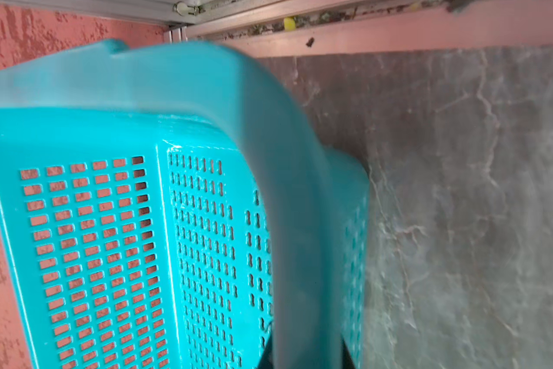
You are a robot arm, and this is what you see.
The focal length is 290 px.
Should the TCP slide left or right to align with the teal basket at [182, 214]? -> left
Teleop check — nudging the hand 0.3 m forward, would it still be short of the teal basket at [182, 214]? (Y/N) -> N
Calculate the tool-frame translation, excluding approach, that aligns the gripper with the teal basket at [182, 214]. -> 0.102 m left / 0.051 m down
